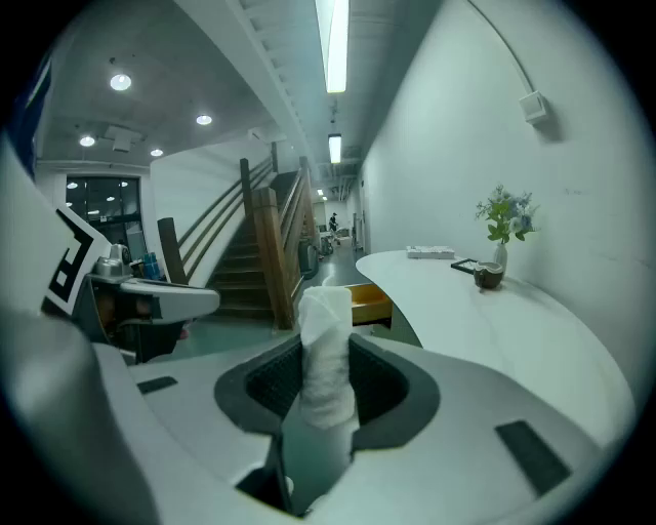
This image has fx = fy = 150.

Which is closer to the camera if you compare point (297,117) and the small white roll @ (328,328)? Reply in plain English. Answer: The small white roll @ (328,328).
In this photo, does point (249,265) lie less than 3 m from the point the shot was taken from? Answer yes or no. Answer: Yes.
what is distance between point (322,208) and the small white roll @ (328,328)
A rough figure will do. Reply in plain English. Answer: I'd say 4.9 m.
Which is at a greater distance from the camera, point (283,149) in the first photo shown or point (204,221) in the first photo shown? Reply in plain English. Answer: Point (283,149) in the first photo shown, I'd say.
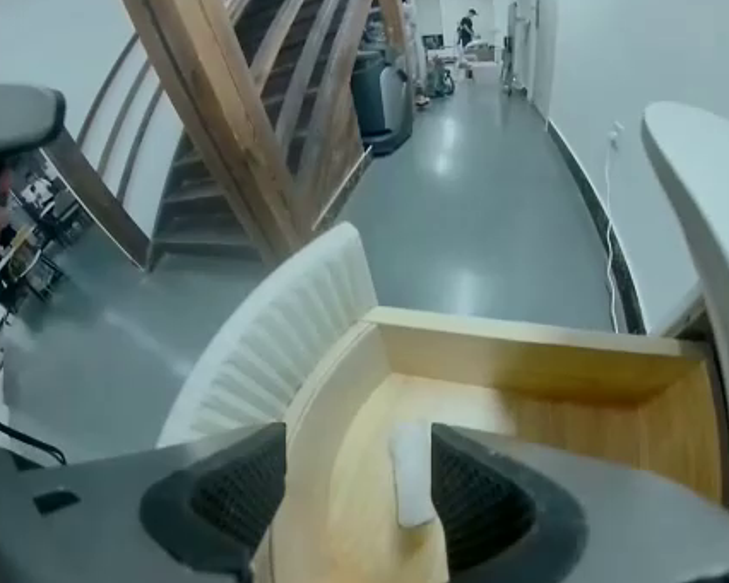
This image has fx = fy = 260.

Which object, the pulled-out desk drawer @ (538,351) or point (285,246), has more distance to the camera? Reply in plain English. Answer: Point (285,246) is farther.
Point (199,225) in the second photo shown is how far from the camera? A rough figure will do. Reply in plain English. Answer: Its depth is about 1.4 m.
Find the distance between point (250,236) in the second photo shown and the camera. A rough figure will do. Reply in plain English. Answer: 0.8 m from the camera.
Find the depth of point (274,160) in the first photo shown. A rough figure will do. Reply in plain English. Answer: The depth is 4.3 m.
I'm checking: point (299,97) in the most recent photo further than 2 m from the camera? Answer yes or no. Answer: No.
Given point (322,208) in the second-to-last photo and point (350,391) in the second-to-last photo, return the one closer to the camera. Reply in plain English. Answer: The closer one is point (350,391) in the second-to-last photo.
